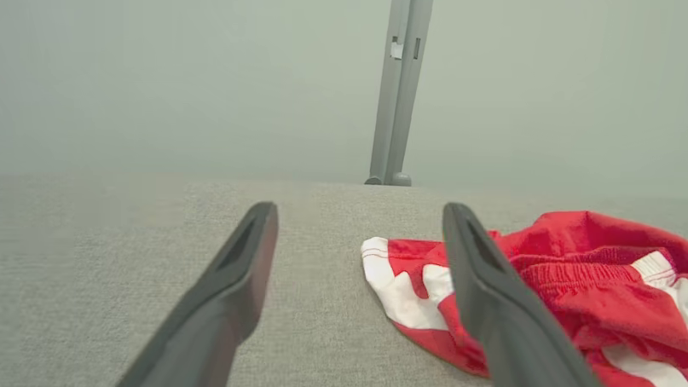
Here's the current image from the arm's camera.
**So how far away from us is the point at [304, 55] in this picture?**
About 70.4 cm

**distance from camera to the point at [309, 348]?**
About 26.6 cm

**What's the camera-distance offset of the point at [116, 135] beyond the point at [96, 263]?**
About 42.0 cm

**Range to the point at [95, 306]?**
About 28.0 cm

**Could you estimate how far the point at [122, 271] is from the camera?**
About 31.2 cm

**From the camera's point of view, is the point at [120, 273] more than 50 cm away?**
No

